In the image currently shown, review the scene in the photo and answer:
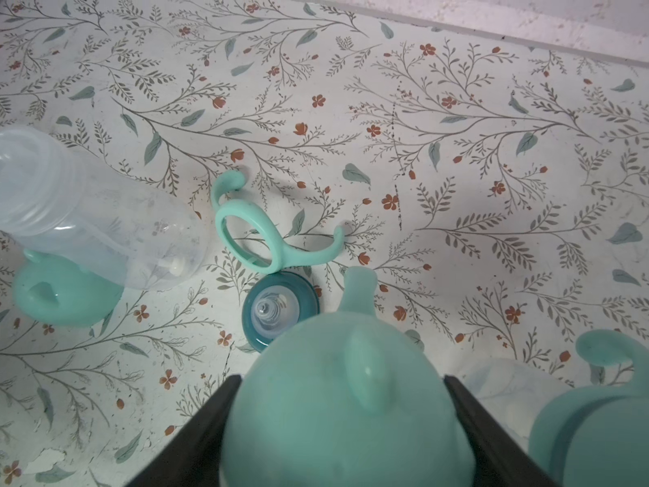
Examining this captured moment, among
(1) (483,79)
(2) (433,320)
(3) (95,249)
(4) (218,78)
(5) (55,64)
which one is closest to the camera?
(3) (95,249)

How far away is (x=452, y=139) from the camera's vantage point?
0.28m

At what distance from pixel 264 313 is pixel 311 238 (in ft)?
0.27

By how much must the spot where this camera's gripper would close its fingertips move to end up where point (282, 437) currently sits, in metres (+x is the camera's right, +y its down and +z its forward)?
(-0.017, -0.007, -0.031)

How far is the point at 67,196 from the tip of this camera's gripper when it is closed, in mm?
170

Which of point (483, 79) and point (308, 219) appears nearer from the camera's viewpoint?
point (308, 219)

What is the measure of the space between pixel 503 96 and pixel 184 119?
367 mm

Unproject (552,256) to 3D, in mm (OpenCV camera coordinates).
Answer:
(210, 11, 236)

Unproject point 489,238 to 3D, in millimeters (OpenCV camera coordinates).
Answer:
(157, -5, 247)

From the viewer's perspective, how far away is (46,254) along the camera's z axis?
0.24 meters

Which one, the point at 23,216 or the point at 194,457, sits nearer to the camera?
the point at 194,457

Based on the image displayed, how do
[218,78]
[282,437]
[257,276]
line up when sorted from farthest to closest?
[218,78], [257,276], [282,437]

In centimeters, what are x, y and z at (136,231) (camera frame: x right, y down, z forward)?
(-12.7, -0.8, 19.5)

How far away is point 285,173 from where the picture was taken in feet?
0.96

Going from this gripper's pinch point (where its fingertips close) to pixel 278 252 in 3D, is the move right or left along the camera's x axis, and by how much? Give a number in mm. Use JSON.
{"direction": "left", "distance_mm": 43}

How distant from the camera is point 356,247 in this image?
10.25 inches

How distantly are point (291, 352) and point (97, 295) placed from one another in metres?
0.26

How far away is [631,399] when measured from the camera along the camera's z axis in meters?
0.09

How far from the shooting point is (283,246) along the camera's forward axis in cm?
22.2

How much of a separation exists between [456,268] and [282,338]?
0.21 meters

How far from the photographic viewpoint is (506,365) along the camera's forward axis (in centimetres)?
21.6

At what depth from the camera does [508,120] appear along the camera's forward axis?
281 millimetres

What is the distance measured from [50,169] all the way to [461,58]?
38.5 centimetres

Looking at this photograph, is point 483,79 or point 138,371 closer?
point 138,371

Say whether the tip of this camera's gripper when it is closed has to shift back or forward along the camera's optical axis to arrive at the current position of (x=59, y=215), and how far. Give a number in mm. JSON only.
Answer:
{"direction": "forward", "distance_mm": 59}

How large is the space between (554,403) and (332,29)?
0.41m

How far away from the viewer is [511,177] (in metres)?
0.26
